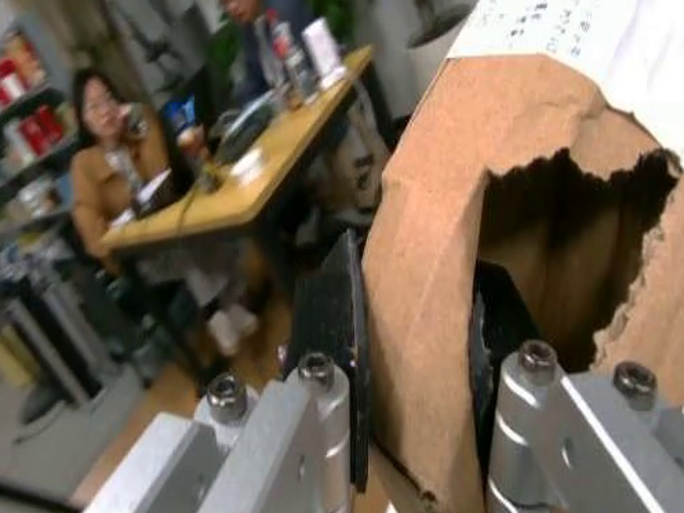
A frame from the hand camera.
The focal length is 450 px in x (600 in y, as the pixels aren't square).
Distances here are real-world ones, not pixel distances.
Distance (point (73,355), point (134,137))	129 centimeters
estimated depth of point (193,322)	208 centimeters
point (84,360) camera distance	261 centimeters
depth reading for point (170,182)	165 centimeters
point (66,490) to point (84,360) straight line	63 centimeters
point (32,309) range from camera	244 centimeters
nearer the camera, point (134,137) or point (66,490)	Point (134,137)
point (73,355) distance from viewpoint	259 centimeters
